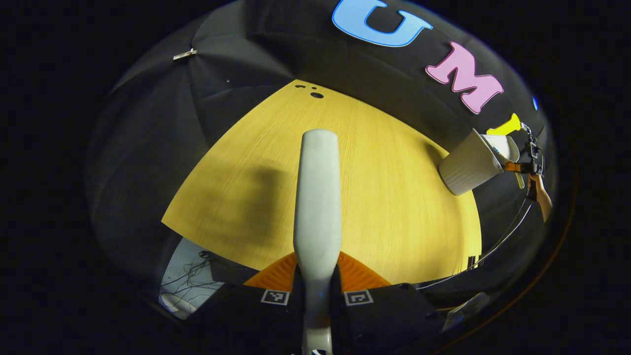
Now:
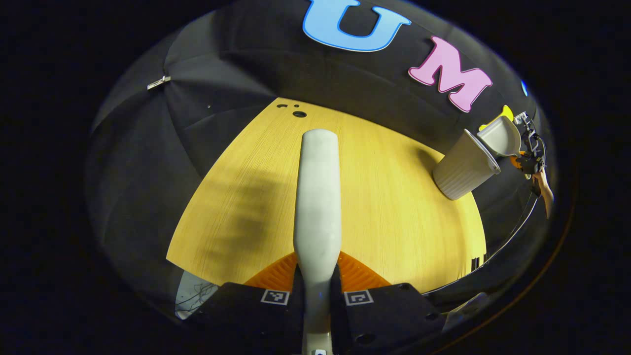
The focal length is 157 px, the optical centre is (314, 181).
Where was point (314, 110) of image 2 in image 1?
[331, 94]
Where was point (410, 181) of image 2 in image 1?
[417, 169]
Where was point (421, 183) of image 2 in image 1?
[428, 173]
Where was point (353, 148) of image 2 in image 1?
[366, 131]
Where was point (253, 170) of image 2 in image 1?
[269, 137]
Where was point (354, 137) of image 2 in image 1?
[367, 122]
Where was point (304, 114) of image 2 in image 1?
[321, 96]
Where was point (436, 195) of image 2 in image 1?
[441, 189]
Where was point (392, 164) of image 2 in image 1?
[402, 152]
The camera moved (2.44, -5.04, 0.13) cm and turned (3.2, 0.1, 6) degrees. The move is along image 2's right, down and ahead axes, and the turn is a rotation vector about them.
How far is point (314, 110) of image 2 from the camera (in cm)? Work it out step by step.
In image 1: (331, 94)
Lens distortion: too large to triangulate
Depth ≈ 55.6 cm
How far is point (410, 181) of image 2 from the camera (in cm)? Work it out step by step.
In image 1: (417, 169)
Lens distortion: too large to triangulate
Depth ≈ 41.7 cm
